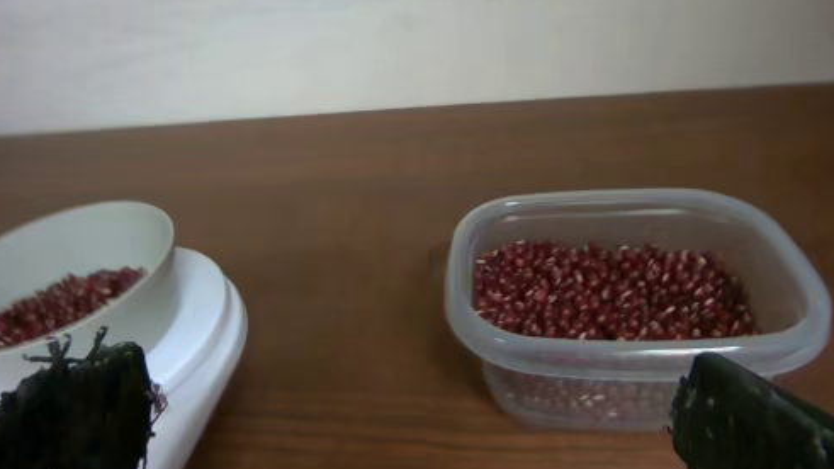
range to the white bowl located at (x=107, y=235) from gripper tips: 0.307 metres
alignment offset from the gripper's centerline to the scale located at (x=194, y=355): left by 0.120 metres, then down by 0.135 metres
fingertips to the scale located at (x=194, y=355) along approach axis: 0.149 metres
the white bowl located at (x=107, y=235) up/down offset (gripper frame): down by 0.102 metres
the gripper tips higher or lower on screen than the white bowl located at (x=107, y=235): lower
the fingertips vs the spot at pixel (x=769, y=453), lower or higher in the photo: higher
